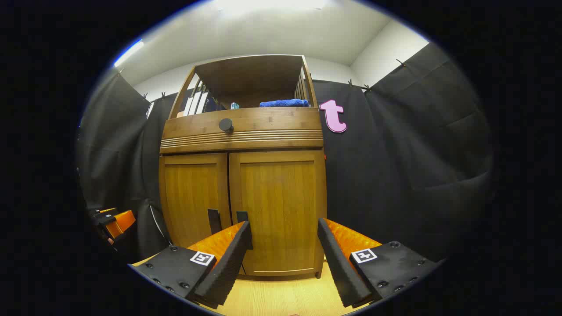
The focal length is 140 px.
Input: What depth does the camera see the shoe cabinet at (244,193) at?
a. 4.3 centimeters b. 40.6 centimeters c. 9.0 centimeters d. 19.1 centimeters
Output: b.
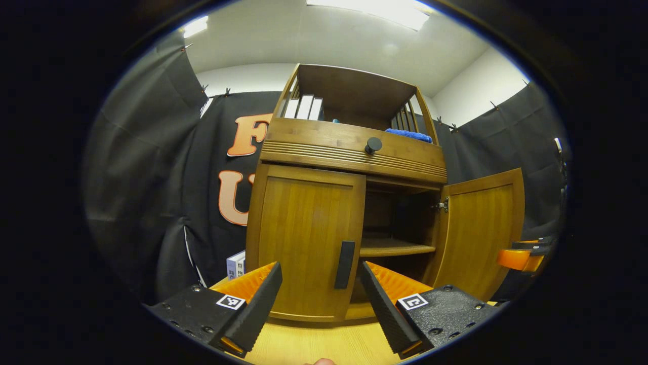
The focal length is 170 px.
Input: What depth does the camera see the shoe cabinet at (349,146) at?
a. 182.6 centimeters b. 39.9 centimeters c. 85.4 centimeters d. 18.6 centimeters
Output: b.
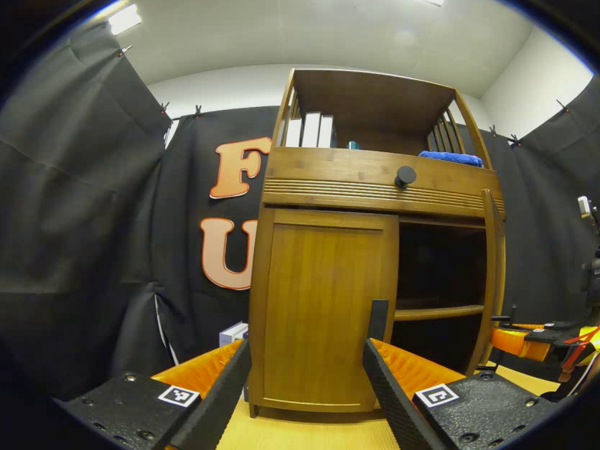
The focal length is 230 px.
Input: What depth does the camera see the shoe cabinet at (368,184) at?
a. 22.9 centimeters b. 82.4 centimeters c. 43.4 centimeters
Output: c.
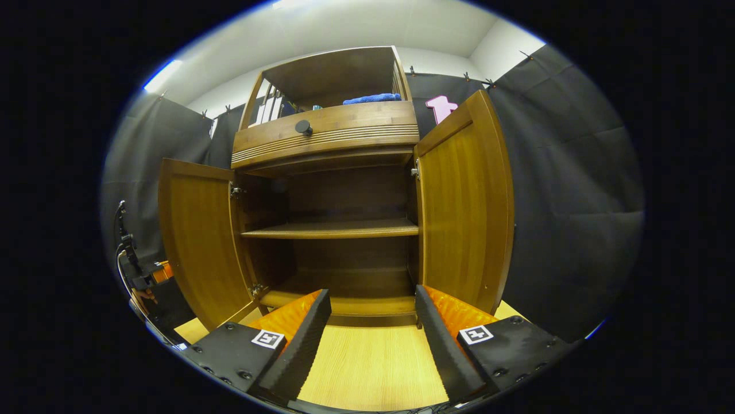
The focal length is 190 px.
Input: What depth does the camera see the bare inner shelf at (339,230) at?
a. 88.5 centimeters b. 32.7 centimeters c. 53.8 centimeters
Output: c.
